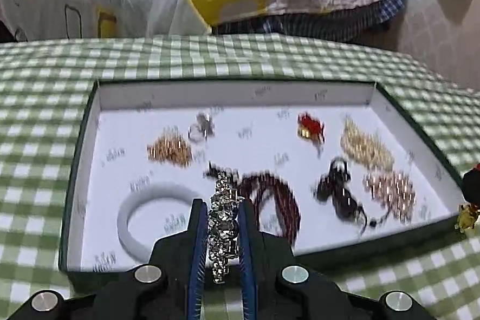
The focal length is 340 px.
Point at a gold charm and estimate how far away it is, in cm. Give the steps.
Location: (169, 148)
Edges: (152, 143), (191, 150)
Apparent size = √((191 − 152)² + (150 − 143)²) = 40 px
Actual size ≈ 3.6 cm
Distance = focal length × actual size ÷ apparent size = 340 × 3.6 ÷ 40 = 30.6 cm
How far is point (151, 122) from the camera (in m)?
0.329
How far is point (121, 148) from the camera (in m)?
0.295
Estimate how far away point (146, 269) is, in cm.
8.0
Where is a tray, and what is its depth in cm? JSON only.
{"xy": [254, 114], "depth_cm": 35.7}
